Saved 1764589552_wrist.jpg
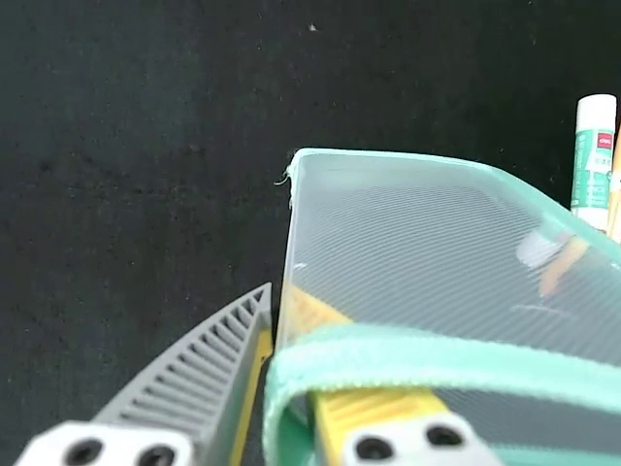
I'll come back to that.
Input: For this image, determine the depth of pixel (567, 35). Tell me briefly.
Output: Roughly 0.264 m.
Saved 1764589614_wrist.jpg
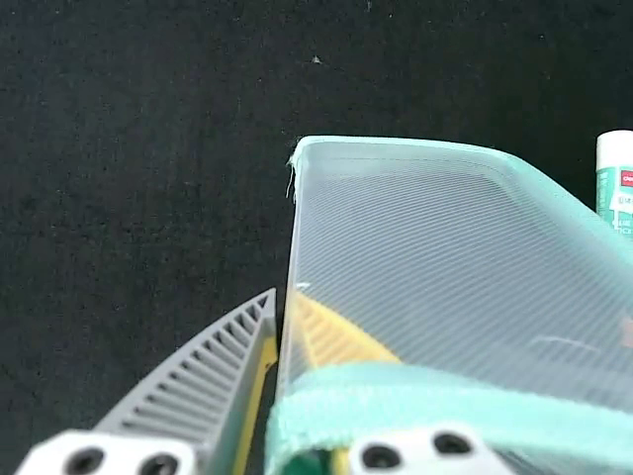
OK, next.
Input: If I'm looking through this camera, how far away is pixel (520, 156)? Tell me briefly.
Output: Around 0.231 m.
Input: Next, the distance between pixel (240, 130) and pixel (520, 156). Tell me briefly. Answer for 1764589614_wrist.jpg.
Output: Somewhere around 0.144 m.
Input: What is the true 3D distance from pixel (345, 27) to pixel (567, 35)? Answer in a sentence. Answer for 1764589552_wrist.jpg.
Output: I'd say 0.133 m.
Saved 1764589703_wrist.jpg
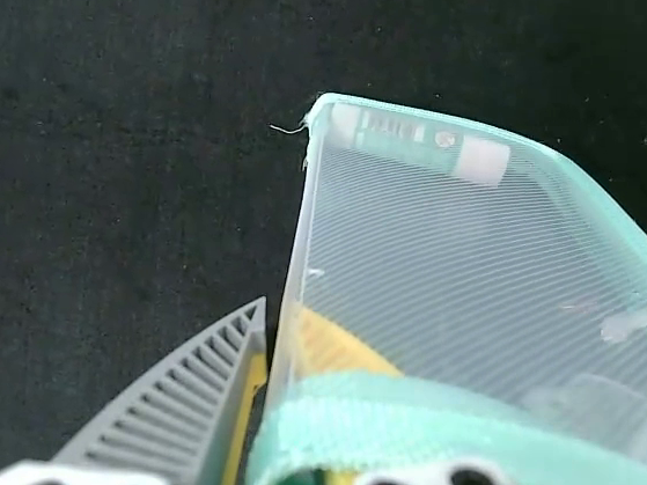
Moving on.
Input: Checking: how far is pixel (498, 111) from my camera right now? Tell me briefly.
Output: About 0.237 m.
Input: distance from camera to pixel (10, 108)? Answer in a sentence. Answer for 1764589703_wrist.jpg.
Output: The camera is 0.229 m from pixel (10, 108).
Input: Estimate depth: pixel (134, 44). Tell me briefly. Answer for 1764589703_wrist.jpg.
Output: About 0.227 m from the camera.
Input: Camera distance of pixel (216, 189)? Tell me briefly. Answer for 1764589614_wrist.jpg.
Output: 0.231 m, roughly.
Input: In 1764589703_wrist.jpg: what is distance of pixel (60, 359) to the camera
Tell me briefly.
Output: Somewhere near 0.245 m.
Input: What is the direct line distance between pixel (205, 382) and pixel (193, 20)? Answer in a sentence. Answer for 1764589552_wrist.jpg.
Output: They're about 0.238 m apart.
